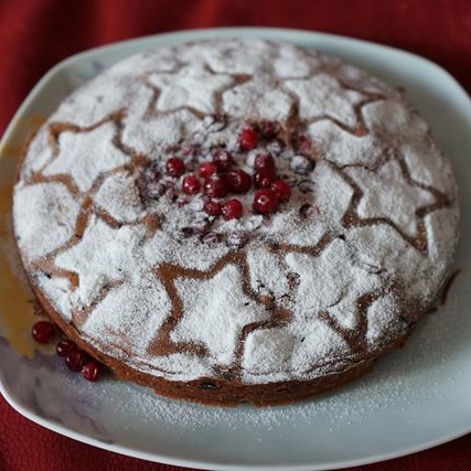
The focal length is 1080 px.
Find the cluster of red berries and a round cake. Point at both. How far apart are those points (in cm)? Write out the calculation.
Cluster of red berries: pixel (234, 180), depth: about 59.3 cm
Round cake: pixel (235, 221), depth: about 58.1 cm
Gap in the image plane: about 2.3 cm
Depth gap = 59.3 - 58.1 = 1.2 cm
Distance = sqrt(gap in the image plane^2 + depth gap^2) = sqrt(2.3^2 + 1.2^2) = 2.6 cm
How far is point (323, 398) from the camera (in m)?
0.590
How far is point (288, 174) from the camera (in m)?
0.603
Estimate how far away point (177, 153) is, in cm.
61.2
